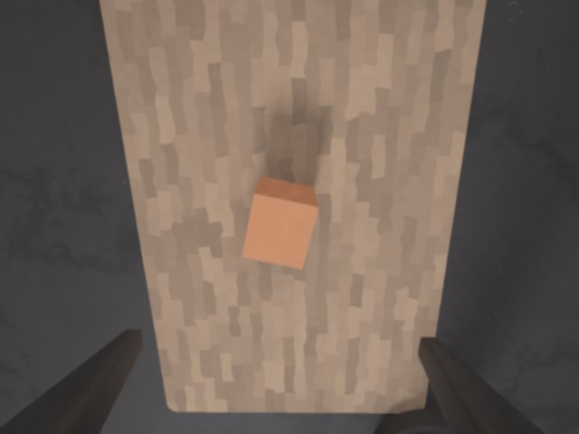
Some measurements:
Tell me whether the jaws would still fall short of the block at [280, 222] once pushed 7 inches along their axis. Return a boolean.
false
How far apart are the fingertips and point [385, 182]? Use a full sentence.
Right now, point [385, 182] is 6.1 inches from the gripper tips.
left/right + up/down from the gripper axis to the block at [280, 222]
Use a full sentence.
In its own frame, the gripper should go toward the block at [280, 222] by 0.1 inches to the left and 0.6 inches up.
